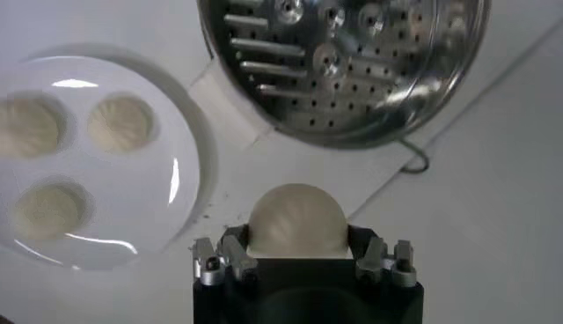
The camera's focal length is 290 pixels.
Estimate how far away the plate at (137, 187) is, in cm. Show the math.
True span ≈ 32.4 cm
Opposite edges: (99, 60), (99, 269)
Apparent span = 269 − 60 = 209 px
Distance = focal length × true span / apparent span = 290 × 32.4 / 209 = 45.0 cm
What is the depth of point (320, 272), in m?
0.152
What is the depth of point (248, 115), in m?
0.279
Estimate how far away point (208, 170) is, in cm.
48.0
